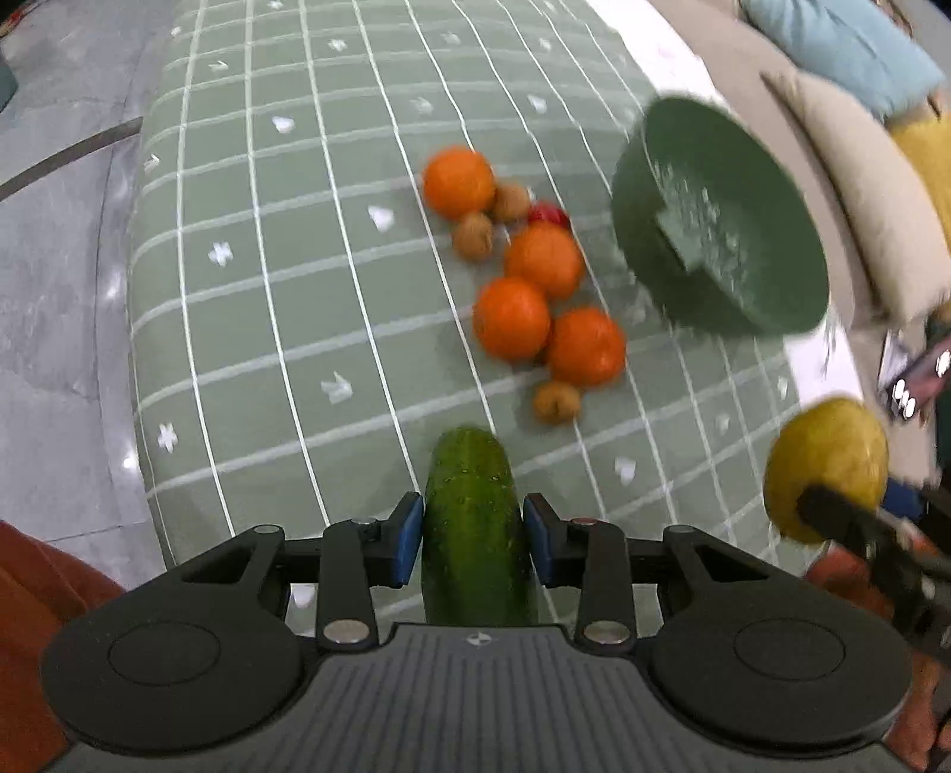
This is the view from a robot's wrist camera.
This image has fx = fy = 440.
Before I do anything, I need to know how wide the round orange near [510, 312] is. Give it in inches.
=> Something like 1.6 in.
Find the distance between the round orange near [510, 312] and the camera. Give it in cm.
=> Maybe 21.7 cm.
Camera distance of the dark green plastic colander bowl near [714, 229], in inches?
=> The dark green plastic colander bowl near [714, 229] sits about 13.0 in away.
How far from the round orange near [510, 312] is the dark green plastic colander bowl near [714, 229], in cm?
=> Somewhere around 24.7 cm.
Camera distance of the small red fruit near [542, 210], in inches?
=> Somewhere near 9.9 in.
